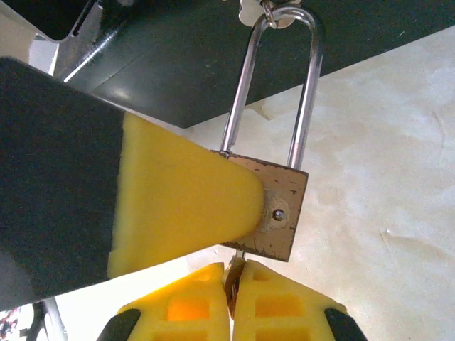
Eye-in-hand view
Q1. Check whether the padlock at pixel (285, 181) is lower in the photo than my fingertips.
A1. no

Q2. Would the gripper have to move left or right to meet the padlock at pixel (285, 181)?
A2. right

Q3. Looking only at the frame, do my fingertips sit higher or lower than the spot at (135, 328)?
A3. higher

